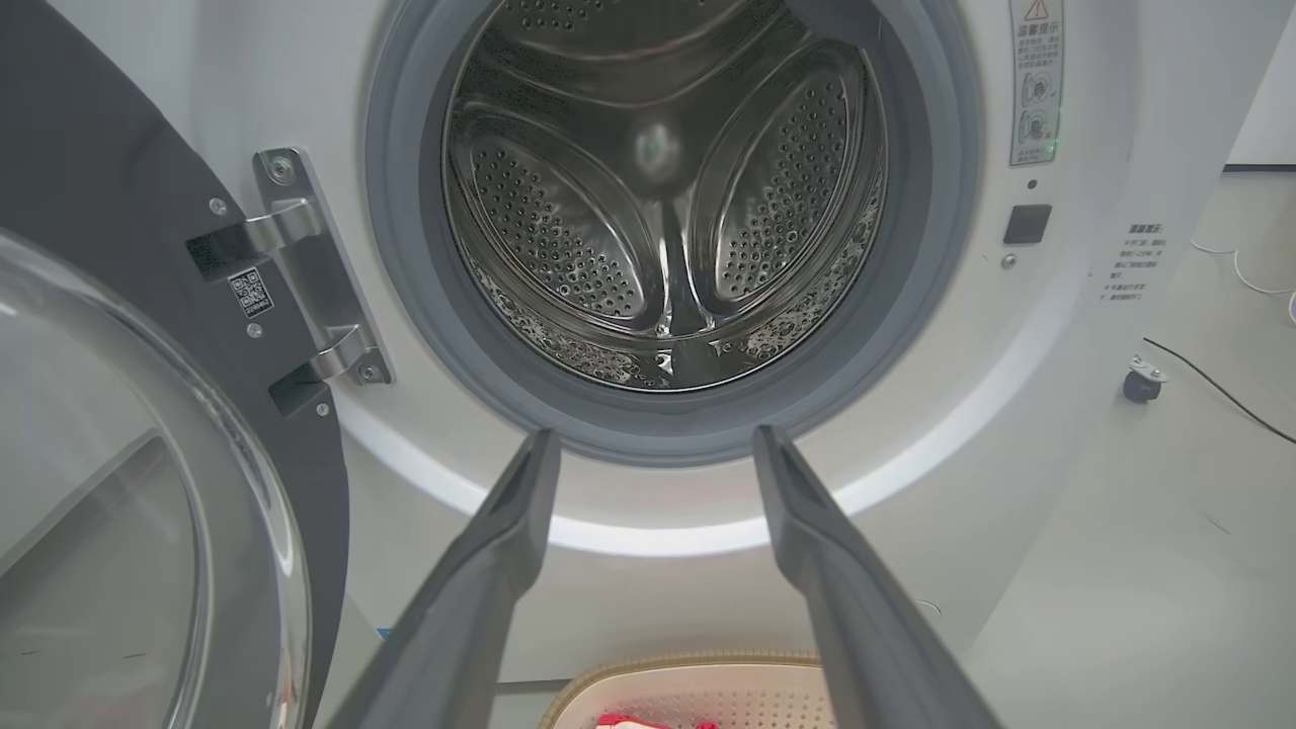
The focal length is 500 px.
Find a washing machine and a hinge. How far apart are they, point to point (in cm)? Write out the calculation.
Washing machine: pixel (411, 229), depth: about 25.8 cm
Hinge: pixel (290, 234), depth: about 23.7 cm
Difference across the image: about 5.1 cm
Depth difference = 25.8 - 23.7 = 2.1 cm
Distance = sqrt(difference across the image^2 + depth difference^2) = sqrt(5.1^2 + 2.1^2) = 5.5 cm
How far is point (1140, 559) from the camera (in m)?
0.58
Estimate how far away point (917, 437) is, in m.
0.34
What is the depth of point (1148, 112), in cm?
21.4
